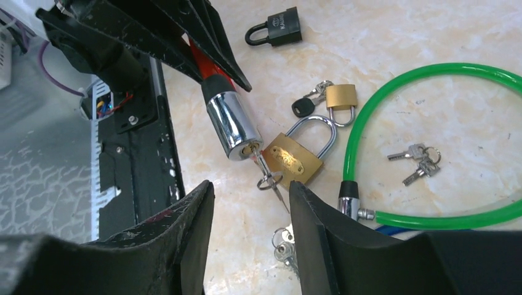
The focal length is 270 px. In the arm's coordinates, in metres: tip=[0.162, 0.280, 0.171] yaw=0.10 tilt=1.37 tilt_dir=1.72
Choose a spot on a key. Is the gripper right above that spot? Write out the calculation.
Key: at (415, 152)
Where the gripper would land: (290, 237)
Error right in the image ≈ 0.143 m
Error up in the image ≈ 0.082 m
Image right, in the arm's axes = (cos(yaw), sin(yaw)) = (cos(0.10), sin(0.10)) = (0.995, 0.100)
Image up, in the arm's axes = (-sin(yaw), cos(yaw)) = (-0.100, 0.995)
Move = error right · image right + error up · image up = 0.143 · (0.995, 0.100) + 0.082 · (-0.100, 0.995) = (0.134, 0.096) m
Goal = tip + move = (0.162, 0.280) + (0.134, 0.096) = (0.296, 0.376) m
Distance to move = √(0.134² + 0.096²) = 0.165 m
Lined up (within 0.02 m)? 0.165 ≥ 0.02, so no
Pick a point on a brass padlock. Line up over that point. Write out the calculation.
Brass padlock: at (289, 158)
Where the gripper would land: (290, 237)
Error right in the image ≈ 0.005 m
Error up in the image ≈ 0.085 m
Image right, in the arm's axes = (cos(yaw), sin(yaw)) = (cos(0.10), sin(0.10)) = (0.995, 0.100)
Image up, in the arm's axes = (-sin(yaw), cos(yaw)) = (-0.100, 0.995)
Move = error right · image right + error up · image up = 0.005 · (0.995, 0.100) + 0.085 · (-0.100, 0.995) = (-0.004, 0.085) m
Goal = tip + move = (0.162, 0.280) + (-0.004, 0.085) = (0.158, 0.365) m
Distance to move = √((-0.004)² + 0.085²) = 0.085 m
Lined up before the move (within 0.02 m)? 0.085 ≥ 0.02, so no
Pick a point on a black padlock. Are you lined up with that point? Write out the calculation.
Black padlock: at (283, 26)
Where the gripper would land: (290, 237)
Error right in the image ≈ 0.009 m (as if seen from straight overhead; perspective puts the point's pixel left of the landing spot)
Error up in the image ≈ 0.297 m
Image right, in the arm's axes = (cos(yaw), sin(yaw)) = (cos(0.10), sin(0.10)) = (0.995, 0.100)
Image up, in the arm's axes = (-sin(yaw), cos(yaw)) = (-0.100, 0.995)
Move = error right · image right + error up · image up = 0.009 · (0.995, 0.100) + 0.297 · (-0.100, 0.995) = (-0.021, 0.296) m
Goal = tip + move = (0.162, 0.280) + (-0.021, 0.296) = (0.141, 0.576) m
Distance to move = √((-0.021)² + 0.296²) = 0.297 m
Lined up (within 0.02 m)? 0.297 ≥ 0.02, so no
